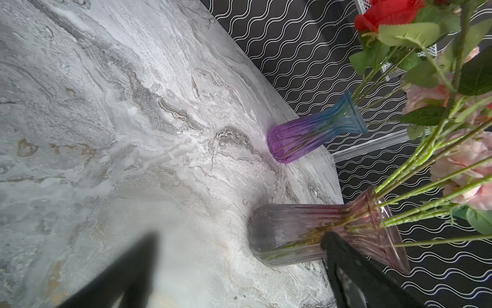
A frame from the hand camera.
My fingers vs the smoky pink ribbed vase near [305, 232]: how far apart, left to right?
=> 0.096 m to the right, roughly.
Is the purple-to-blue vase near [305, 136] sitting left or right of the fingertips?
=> Looks like right.
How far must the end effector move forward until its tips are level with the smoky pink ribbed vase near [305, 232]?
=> Estimated 0.115 m.
